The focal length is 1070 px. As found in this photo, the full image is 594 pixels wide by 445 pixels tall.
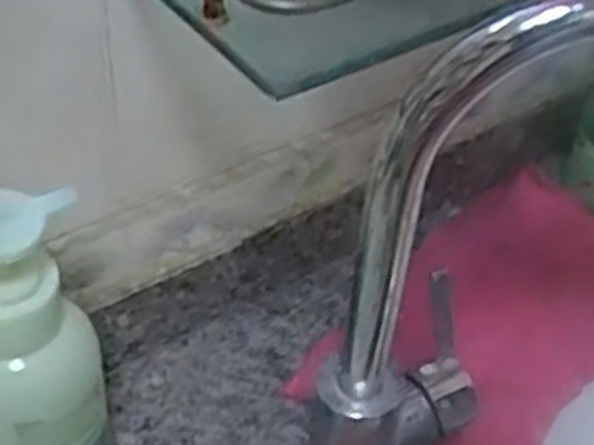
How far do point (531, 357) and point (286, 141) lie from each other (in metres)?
0.22

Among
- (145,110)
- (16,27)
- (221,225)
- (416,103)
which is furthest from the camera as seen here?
(221,225)

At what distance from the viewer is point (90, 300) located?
0.61 meters

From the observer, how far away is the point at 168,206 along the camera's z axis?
620 mm

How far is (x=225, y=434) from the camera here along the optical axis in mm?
639

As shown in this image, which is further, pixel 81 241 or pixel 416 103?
pixel 81 241

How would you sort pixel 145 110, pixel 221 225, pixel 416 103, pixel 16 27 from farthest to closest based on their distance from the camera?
pixel 221 225 → pixel 145 110 → pixel 16 27 → pixel 416 103

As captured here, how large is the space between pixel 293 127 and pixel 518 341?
21.1cm

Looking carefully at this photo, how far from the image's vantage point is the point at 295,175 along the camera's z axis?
2.180 ft

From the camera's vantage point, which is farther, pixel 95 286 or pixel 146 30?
pixel 95 286

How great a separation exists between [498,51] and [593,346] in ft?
1.20

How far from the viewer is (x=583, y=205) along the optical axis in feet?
2.59

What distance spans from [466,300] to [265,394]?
155mm

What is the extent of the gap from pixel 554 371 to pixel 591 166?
0.17 meters

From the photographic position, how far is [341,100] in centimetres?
64.3

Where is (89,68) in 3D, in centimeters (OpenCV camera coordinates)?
(-9.9, -7.4, 52.2)

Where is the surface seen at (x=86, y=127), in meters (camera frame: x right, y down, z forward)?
(-0.105, -0.047, 0.544)

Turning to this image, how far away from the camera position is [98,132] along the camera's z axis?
1.806 ft

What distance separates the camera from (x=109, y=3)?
19.86 inches

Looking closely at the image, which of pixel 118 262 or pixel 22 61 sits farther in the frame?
pixel 118 262

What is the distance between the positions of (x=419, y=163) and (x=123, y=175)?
8.14 inches

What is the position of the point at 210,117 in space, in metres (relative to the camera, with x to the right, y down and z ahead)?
(-0.048, -0.058, 0.595)

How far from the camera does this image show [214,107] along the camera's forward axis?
0.59 meters
